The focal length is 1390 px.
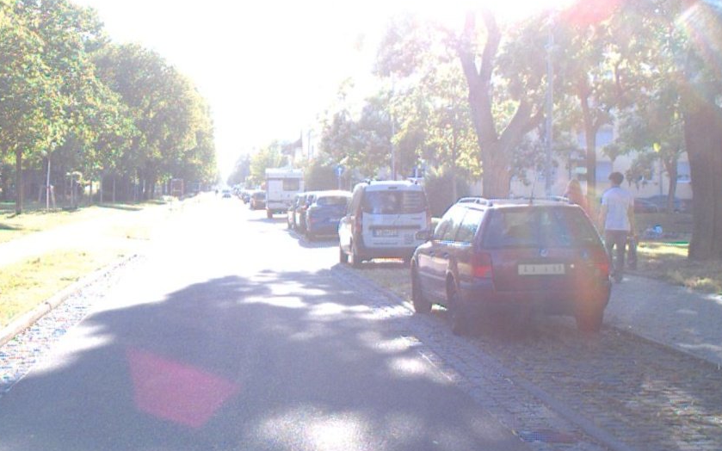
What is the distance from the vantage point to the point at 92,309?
18.5 meters

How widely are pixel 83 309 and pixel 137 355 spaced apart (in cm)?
543

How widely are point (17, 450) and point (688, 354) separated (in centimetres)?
769

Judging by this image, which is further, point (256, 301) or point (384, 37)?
point (384, 37)

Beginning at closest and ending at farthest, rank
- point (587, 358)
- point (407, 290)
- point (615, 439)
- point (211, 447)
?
point (211, 447) → point (615, 439) → point (587, 358) → point (407, 290)

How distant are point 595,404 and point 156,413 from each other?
3402 mm

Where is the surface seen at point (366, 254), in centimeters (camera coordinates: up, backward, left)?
(-57, -2892, -11)

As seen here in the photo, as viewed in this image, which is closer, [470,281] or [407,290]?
[470,281]

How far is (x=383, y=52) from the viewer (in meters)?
45.7

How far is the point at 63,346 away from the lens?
555 inches

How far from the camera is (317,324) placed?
16.7m

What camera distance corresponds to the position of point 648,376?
12405 mm

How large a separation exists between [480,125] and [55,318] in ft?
99.8

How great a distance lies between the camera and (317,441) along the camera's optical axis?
8.89 metres

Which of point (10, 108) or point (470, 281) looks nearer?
point (470, 281)

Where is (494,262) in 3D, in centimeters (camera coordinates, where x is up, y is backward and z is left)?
(-38, -1532, -145)

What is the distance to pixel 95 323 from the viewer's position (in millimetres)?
16574

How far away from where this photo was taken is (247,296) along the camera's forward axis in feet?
67.2

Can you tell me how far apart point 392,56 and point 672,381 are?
32.8 m

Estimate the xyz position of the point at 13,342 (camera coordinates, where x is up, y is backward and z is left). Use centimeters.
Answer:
(-118, -1452, 368)

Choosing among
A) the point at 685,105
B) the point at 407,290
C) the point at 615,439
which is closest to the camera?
the point at 615,439

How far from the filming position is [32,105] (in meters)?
43.9

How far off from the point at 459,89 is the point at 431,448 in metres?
46.2
